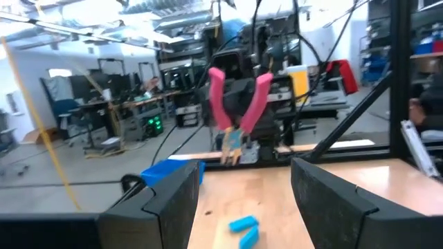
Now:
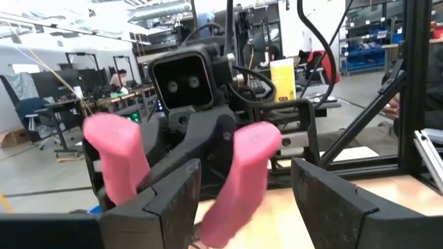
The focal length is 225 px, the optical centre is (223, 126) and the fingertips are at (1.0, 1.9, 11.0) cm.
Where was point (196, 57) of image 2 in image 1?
[236, 55]
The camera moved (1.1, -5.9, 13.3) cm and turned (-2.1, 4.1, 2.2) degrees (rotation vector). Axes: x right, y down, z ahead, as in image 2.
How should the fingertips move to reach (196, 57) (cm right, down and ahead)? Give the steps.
In image 1: (236, 55)
Lens distortion: small
Corrected for the turn = (236, 55) rotated by (2.1, -4.1, -2.2) degrees = (217, 46)
Shift in x = 217 − 196 = 21 px
Pixels from centre = 217 − 223 = -6 px
Depth = (focal length × move right − pixels from centre × move ahead) ÷ shift = (225 × 1.1 − (-6) × 13.3) ÷ 21 = (247.5 − (-79.8)) ÷ 21 = 327.3 ÷ 21 = 15.6 cm
Right of the camera = (x − centre x) × depth ÷ focal length = (196 − 223) × 15.6 ÷ 225 = -1.9 cm
Down from the camera = (y − centre y) × depth ÷ focal length = (57 − 126) × 15.6 ÷ 225 = -4.8 cm
Offset = (right, down, depth) − fingertips = (-1.9, -4.8, 15.6) − (1.0, 1.9, 11.0) = (-2.9, -6.7, 4.6) cm
If I closed now, would that point be between the fingertips? no
